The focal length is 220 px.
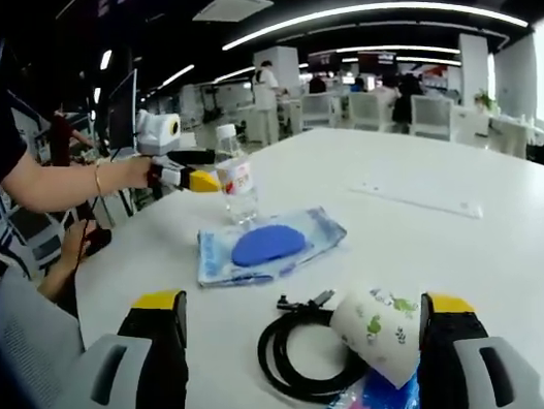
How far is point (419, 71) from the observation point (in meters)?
3.903

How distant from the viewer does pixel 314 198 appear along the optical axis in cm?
44.1

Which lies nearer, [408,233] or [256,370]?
[256,370]

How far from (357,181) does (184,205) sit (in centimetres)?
42.8

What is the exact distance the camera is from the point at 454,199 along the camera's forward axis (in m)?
0.334

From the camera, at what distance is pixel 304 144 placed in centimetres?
83.1

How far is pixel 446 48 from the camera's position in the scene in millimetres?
3058

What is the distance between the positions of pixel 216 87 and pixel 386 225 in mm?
5952

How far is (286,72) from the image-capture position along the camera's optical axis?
479.8 cm

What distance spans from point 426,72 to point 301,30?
11.265 feet

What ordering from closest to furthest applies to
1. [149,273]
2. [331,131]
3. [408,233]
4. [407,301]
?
[407,301], [408,233], [149,273], [331,131]

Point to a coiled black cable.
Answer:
(299,351)

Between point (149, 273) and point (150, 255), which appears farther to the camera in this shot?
point (150, 255)

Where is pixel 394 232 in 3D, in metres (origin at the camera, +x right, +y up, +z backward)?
(0.191, -0.046, -0.303)

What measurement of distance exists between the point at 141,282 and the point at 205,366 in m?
0.192

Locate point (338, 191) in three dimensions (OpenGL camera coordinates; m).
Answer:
(0.140, 0.027, -0.451)

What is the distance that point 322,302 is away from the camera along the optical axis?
0.690ft

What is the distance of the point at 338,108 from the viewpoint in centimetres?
286.0

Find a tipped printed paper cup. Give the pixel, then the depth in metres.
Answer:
(380, 332), 0.119 metres
